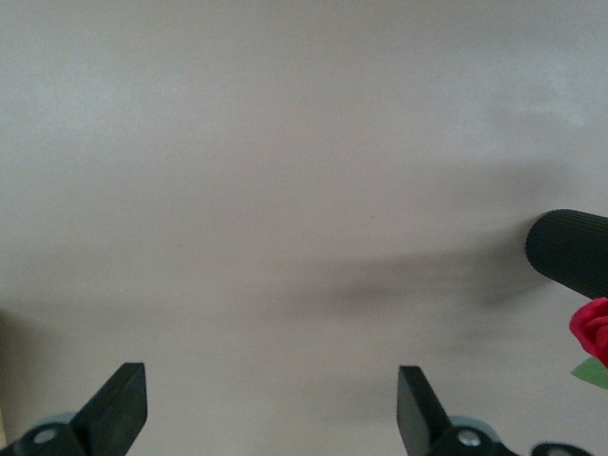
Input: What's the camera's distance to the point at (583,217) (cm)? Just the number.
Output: 51.6
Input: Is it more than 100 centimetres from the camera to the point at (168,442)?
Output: Nope.
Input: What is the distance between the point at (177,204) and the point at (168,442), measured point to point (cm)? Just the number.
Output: 35.7
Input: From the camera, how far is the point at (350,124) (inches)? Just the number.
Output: 21.7
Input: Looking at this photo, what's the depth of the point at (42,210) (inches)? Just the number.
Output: 22.5
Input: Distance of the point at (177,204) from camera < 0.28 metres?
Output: Nope.
